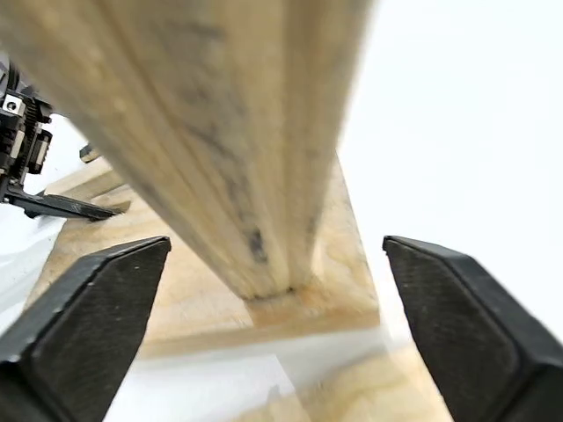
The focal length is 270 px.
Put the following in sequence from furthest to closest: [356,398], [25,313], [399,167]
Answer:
[399,167], [356,398], [25,313]

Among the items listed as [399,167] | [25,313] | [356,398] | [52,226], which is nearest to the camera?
[25,313]

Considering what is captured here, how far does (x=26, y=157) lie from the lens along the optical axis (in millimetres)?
199

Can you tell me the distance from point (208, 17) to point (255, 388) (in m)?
0.15

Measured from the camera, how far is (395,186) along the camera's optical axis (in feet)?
0.61

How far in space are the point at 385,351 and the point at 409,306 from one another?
60mm

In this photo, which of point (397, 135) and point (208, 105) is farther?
point (397, 135)

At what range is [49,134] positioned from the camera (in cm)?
21.3

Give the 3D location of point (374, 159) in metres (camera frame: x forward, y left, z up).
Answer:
(0.204, -0.073, 0.052)

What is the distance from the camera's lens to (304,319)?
13.3 cm

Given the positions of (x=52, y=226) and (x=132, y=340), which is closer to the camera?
(x=132, y=340)

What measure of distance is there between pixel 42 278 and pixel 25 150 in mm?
96

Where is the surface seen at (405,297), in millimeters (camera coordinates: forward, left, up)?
(86, -41, -22)

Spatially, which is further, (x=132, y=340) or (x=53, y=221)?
(x=53, y=221)

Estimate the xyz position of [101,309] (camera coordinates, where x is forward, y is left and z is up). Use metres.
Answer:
(0.063, 0.042, -0.019)

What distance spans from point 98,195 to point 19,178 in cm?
6.0

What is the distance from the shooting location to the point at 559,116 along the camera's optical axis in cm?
17.4

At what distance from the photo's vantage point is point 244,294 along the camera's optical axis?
137mm

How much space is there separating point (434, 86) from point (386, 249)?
20.4 centimetres

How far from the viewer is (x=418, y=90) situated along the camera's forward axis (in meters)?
0.23

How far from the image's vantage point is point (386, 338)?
0.438 feet

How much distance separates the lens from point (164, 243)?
95mm
